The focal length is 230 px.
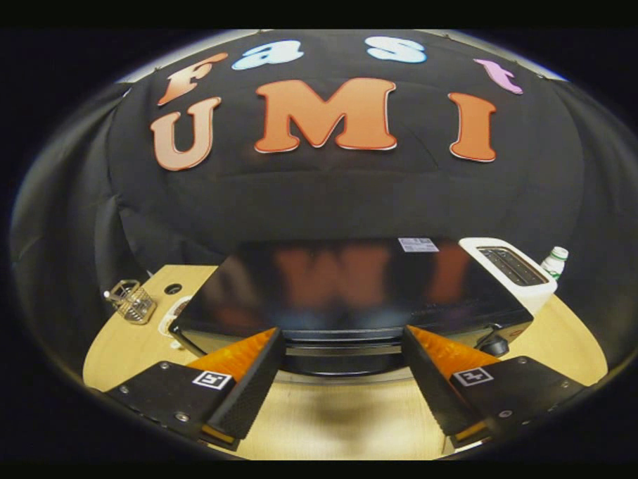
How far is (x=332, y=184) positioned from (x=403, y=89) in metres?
0.324

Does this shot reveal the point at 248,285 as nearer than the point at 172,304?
Yes

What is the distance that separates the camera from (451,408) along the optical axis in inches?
2.03

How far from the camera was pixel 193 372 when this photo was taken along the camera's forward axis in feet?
0.241

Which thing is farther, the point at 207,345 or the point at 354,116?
the point at 354,116

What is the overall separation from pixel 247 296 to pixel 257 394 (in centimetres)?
13.6

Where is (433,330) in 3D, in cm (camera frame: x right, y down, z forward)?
(8.8, 8.1, 15.0)

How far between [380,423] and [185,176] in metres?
0.774

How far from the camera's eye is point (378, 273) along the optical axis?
237mm

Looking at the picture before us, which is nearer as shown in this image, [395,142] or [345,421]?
[345,421]

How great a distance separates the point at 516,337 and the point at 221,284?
32.9cm

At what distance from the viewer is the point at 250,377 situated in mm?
84

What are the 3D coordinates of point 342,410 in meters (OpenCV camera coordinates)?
(0.023, 0.263, 0.227)

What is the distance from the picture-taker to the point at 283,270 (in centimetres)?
25.6

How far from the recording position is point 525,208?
474 mm

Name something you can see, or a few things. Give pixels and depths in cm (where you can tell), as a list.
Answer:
- black toaster oven (345,287): 21.7 cm
- knob (493,344): 15.4 cm
- green-capped bottle (555,261)
- white slot toaster (513,270): 28.0 cm
- dark handle bar (345,362)
- wooden table (337,421): 20.9 cm

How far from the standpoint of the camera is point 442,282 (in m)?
0.209

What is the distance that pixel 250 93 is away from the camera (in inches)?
17.02
